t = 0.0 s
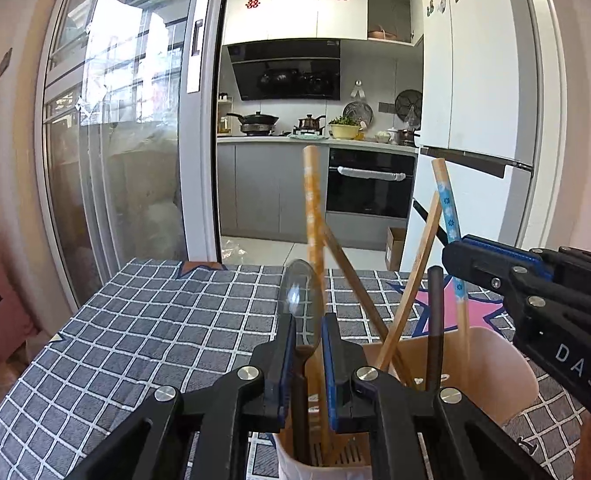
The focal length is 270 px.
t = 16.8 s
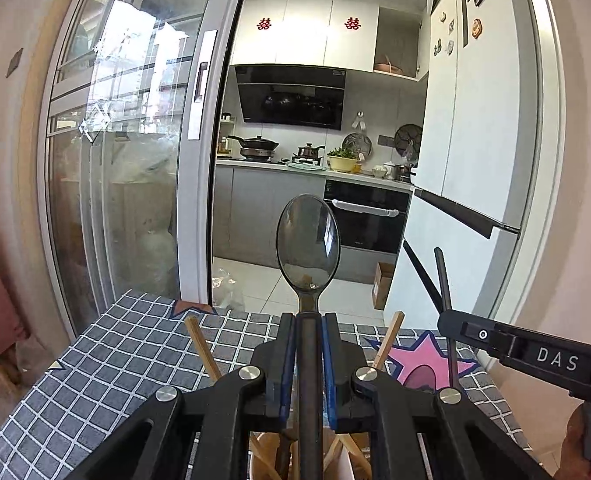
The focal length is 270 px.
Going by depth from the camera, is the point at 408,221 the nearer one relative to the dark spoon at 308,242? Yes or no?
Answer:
no
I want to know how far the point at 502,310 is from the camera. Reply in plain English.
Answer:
The camera is 39.9 cm from the point at 502,310.
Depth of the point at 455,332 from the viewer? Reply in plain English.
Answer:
It's roughly 14.0 cm from the lens.
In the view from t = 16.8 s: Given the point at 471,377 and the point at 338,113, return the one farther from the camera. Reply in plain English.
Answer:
It's the point at 338,113.
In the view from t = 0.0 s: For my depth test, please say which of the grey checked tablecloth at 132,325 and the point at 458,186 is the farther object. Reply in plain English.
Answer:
It would be the point at 458,186.
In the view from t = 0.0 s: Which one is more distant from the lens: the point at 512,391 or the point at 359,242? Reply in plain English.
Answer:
The point at 359,242 is further away.
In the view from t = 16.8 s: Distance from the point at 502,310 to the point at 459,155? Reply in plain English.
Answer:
Approximately 53.0 cm.
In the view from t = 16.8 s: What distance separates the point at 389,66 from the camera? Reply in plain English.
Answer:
166.2 cm, roughly.
